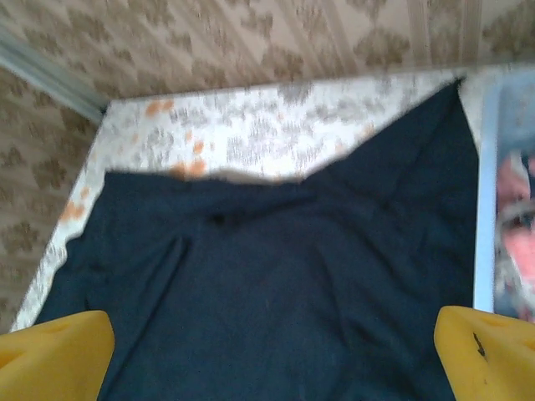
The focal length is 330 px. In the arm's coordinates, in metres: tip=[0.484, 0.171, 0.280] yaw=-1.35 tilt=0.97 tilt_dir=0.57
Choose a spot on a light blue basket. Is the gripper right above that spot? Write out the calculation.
Light blue basket: at (507, 127)
Where the gripper would land: (397, 344)
Offset right in the picture ≈ 0.133 m
Offset up in the picture ≈ 0.178 m
Picture right, in the arm's axes = (cos(yaw), sin(yaw)) = (cos(-1.35), sin(-1.35)) = (0.219, -0.976)
Picture up, in the arm's axes = (-sin(yaw), cos(yaw)) = (0.976, 0.219)
Move = offset right · picture right + offset up · picture up = 0.133 · (0.219, -0.976) + 0.178 · (0.976, 0.219) = (0.203, -0.091) m
Target = tip + move = (0.484, 0.171) + (0.203, -0.091) = (0.687, 0.080) m
Distance to move = √(0.203² + (-0.091)²) = 0.222 m
Lined up (within 0.02 m)? 0.222 ≥ 0.02, so no
